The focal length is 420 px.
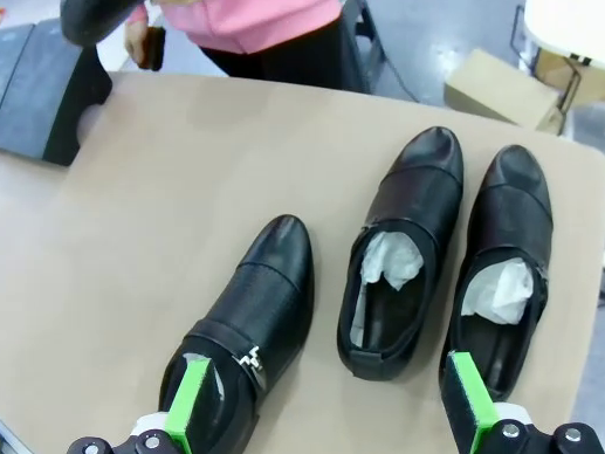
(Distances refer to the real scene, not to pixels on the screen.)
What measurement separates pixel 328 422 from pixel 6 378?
0.483 m

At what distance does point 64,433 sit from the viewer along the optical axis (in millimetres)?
438

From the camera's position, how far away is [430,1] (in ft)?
5.883

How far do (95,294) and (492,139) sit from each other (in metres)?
0.523

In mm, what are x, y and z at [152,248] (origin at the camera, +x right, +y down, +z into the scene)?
(-186, 26, 505)

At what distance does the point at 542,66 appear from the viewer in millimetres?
1254

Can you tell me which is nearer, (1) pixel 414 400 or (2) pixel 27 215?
(1) pixel 414 400

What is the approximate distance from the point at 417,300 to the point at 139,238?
35.0 cm

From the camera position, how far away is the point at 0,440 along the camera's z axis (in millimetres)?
603

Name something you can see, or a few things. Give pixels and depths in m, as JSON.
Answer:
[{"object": "cardboard box", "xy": [504, 90], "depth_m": 1.221}]

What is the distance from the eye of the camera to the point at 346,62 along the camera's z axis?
2.767 ft

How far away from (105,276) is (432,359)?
406mm

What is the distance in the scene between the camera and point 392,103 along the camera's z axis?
49.8 cm

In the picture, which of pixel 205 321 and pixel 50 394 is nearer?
pixel 205 321

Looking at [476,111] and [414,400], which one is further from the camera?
[476,111]

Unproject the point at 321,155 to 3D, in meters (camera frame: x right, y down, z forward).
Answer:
(0.021, -0.084, 0.493)

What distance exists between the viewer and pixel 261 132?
52.8 cm

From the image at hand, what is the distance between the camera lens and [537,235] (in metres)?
0.336
